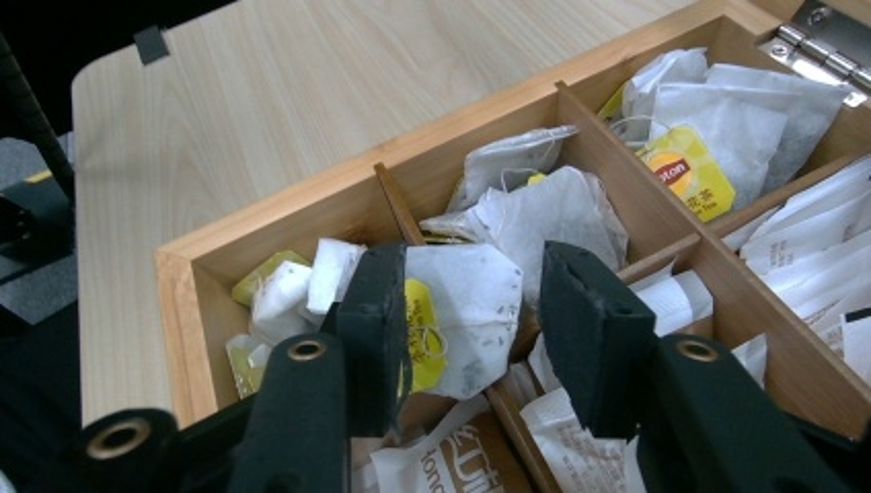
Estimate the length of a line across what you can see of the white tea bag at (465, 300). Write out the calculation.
Real size ≈ 3.8 cm
Endpoints: (465, 245), (465, 397)
Size in pixels = 397 - 245 = 152 px
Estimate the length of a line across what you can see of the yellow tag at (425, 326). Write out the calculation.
Real size ≈ 2.5 cm
Endpoints: (423, 283), (430, 388)
Size in pixels = sqrt((430 - 423)^2 + (388 - 283)^2) = 105 px
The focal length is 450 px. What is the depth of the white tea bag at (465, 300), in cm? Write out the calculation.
Depth = focal length * real size / size in pixels = 450 * 3.8 / 152 = 11.2 cm
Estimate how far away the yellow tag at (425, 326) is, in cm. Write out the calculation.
Depth = focal length * real size / size in pixels = 450 * 2.5 / 105 = 10.7 cm
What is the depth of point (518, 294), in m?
0.106
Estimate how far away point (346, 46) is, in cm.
30.8
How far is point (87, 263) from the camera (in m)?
0.246
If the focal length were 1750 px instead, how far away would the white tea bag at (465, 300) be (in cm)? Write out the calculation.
Depth = focal length * real size / size in pixels = 1750 * 3.8 / 152 = 43.8 cm
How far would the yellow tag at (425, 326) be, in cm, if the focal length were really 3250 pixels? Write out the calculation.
Depth = focal length * real size / size in pixels = 3250 * 2.5 / 105 = 77.4 cm
